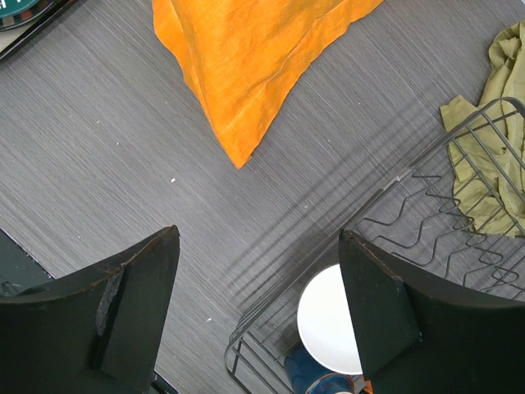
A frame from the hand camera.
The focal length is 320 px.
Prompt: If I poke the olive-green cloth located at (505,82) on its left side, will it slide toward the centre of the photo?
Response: no

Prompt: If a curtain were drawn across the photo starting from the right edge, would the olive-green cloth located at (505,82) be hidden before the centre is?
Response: yes

